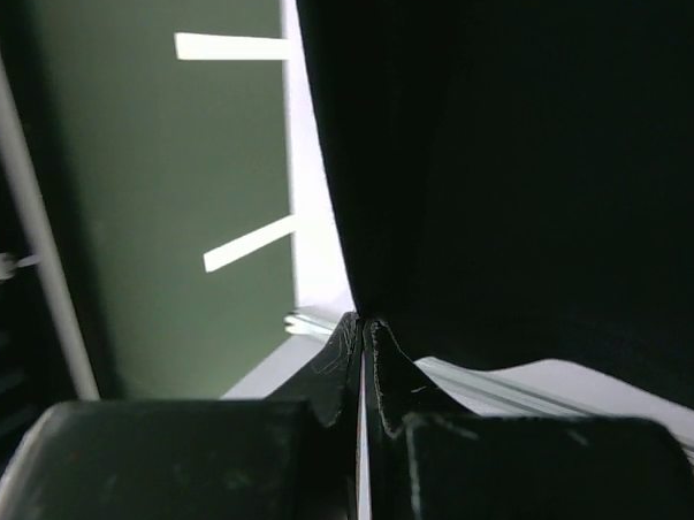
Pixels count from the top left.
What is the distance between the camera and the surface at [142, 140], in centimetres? ~103.2 cm.
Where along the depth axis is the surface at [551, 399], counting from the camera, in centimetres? ~60.5 cm.
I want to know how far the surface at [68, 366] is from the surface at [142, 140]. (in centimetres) ~84.0 cm.
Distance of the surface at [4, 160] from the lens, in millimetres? ~1126 mm.
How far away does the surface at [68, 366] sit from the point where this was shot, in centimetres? ~143.4 cm.
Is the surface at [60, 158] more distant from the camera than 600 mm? Yes.
